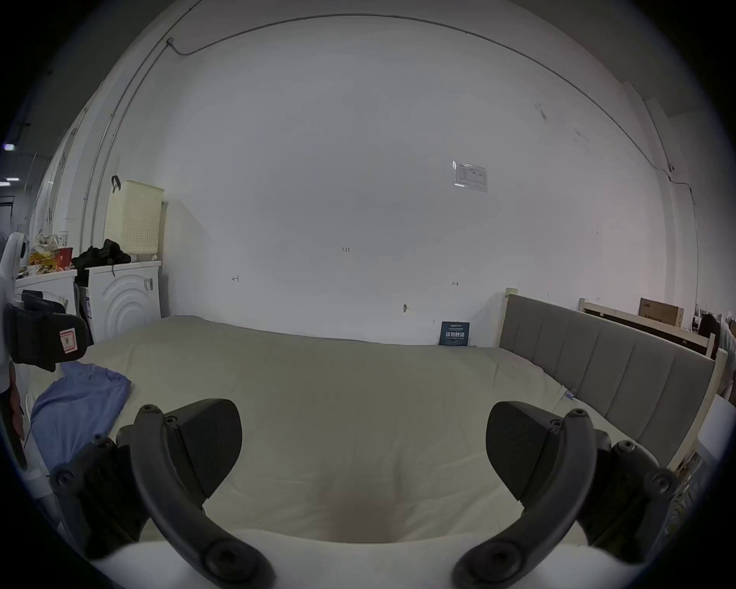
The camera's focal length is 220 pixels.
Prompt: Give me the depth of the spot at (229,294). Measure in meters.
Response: The depth is 1.152 m.

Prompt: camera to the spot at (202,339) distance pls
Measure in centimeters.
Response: Close to 83.7 cm.

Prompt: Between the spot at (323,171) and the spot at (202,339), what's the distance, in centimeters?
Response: About 105.9 cm, straight-line.

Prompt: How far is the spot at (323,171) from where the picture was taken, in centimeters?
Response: About 107.0 cm.

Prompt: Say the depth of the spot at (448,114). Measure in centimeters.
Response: Around 101.2 cm.

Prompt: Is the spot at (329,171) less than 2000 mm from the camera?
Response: Yes

